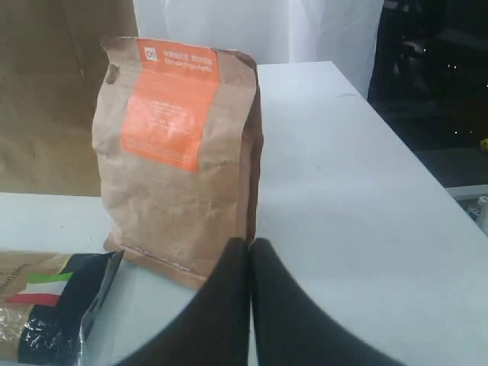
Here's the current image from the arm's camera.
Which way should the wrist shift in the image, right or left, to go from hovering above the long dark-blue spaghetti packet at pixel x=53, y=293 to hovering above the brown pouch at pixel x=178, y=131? Right
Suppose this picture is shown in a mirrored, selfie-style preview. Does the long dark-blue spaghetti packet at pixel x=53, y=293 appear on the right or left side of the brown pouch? Right
